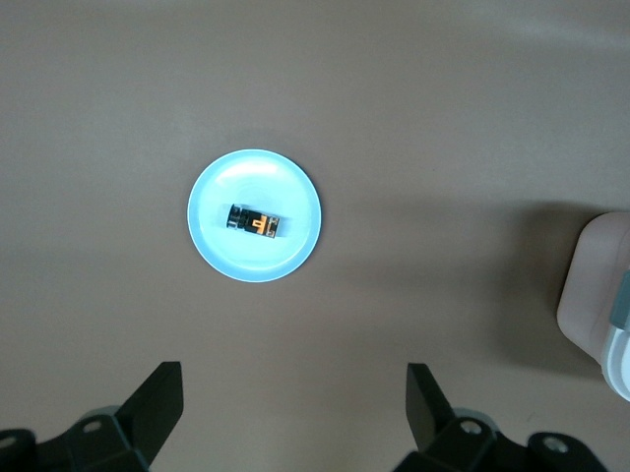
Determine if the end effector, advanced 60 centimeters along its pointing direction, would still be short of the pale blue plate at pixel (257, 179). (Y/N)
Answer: N
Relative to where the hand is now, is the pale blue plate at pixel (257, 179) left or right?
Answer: Left
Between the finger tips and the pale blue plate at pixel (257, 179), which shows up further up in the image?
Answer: The pale blue plate at pixel (257, 179)
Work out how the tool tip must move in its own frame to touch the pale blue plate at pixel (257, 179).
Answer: 7.5 centimeters left, 11.4 centimeters up and 37.9 centimeters forward
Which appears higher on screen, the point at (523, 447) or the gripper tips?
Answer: The gripper tips
